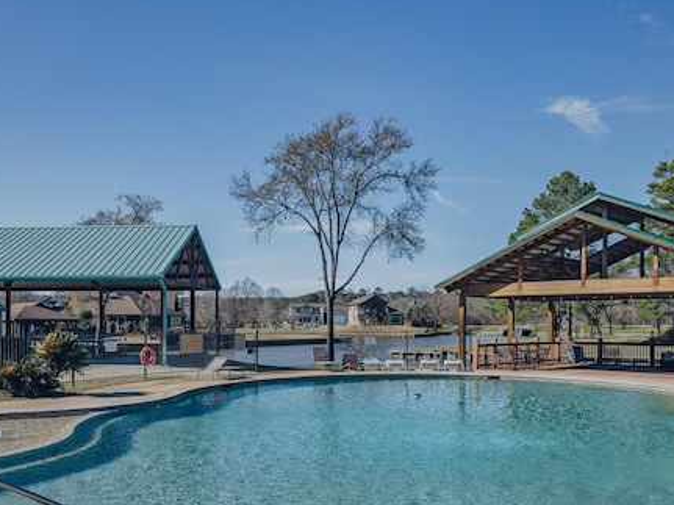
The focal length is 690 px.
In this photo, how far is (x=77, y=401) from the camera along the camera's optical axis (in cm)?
1623

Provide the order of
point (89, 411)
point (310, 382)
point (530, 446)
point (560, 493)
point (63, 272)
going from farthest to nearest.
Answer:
point (63, 272) → point (310, 382) → point (89, 411) → point (530, 446) → point (560, 493)

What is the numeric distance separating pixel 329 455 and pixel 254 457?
1.28 metres

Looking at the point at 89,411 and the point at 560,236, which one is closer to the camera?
the point at 89,411

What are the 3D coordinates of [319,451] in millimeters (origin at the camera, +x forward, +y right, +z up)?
(12229, -305, -3519)

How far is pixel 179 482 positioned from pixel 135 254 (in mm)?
20073

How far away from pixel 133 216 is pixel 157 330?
35.4 ft

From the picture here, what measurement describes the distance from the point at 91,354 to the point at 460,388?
646 inches

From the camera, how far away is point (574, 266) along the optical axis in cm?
2919

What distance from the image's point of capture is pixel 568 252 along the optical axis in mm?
33251

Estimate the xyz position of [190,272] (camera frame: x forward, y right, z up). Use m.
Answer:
(32.32, -6.84, -0.95)

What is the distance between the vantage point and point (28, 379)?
668 inches

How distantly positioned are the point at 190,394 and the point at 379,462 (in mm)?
8652

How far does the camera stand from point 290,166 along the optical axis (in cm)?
3081

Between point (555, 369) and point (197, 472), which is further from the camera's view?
point (555, 369)

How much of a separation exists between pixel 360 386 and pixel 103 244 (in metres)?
14.3

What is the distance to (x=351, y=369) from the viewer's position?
82.7ft

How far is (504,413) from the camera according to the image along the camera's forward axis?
1638 centimetres

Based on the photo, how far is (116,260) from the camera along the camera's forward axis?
28499mm

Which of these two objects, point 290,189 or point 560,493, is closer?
point 560,493

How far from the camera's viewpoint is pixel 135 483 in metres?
9.87

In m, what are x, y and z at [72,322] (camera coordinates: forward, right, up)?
(52.25, -19.90, -5.31)

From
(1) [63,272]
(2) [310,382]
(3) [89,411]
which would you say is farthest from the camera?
(1) [63,272]
